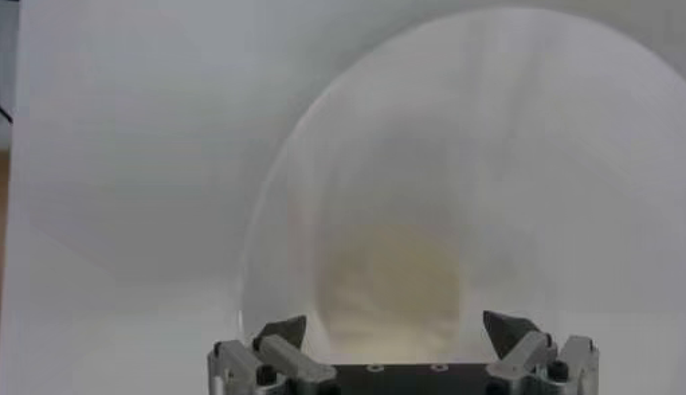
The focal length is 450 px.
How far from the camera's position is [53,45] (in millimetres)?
234

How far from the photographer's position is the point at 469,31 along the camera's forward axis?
24.2 centimetres

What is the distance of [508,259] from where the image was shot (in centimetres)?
26.2

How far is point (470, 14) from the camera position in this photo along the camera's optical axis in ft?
0.833

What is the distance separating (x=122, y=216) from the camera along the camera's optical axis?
0.778 feet

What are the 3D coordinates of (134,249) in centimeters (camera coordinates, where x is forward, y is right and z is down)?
(23.8, -10.7, 2.7)

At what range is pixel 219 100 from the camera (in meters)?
0.244

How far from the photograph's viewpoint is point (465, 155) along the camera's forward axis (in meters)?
0.256

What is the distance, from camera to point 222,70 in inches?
9.60

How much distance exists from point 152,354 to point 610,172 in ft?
0.936

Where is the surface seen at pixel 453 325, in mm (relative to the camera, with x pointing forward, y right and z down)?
(258, 66, 76)

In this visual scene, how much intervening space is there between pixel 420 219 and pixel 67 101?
0.633ft

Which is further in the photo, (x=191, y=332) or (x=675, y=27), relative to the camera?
(x=675, y=27)

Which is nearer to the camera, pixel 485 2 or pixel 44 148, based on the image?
pixel 44 148

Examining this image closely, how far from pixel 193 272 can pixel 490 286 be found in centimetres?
17.0

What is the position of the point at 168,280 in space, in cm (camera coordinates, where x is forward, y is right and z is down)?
(23.9, -9.1, 4.4)

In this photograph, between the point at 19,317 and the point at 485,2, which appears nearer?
the point at 19,317

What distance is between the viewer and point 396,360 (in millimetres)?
254

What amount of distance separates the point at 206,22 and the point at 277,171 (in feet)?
0.284

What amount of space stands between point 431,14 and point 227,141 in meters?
0.137

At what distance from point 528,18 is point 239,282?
21.6 centimetres
